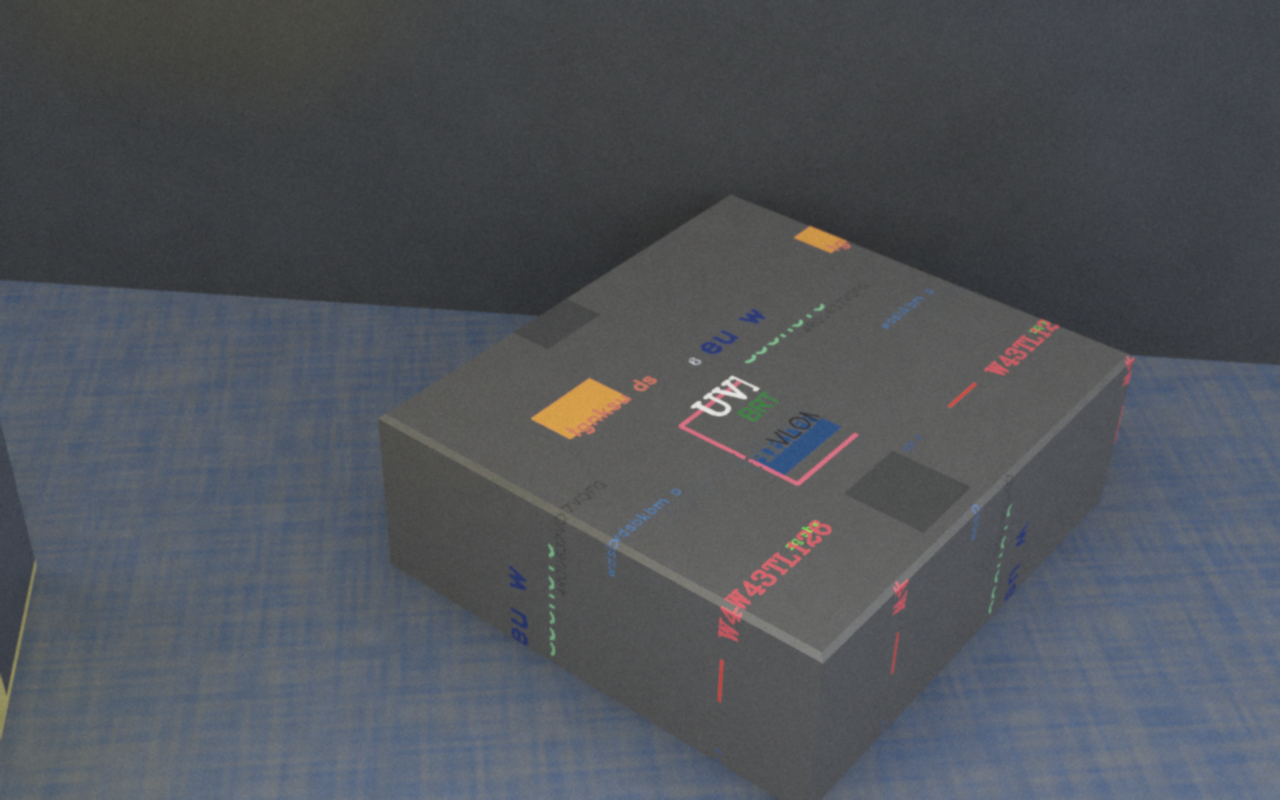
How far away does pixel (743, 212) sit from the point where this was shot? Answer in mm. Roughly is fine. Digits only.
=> 298
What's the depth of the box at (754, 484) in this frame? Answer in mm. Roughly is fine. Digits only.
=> 238
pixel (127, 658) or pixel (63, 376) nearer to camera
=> pixel (127, 658)
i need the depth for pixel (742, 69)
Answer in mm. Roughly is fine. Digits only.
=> 291
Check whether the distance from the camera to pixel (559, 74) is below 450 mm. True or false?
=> true
